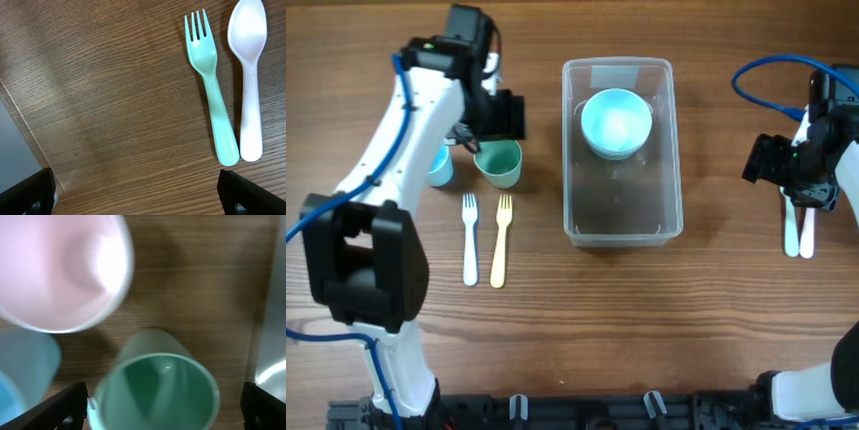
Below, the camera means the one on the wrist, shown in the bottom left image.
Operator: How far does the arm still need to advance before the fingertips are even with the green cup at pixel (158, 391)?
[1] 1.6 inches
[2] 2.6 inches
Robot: [2] 2.6 inches
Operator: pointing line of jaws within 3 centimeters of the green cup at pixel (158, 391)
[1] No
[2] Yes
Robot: [1] No
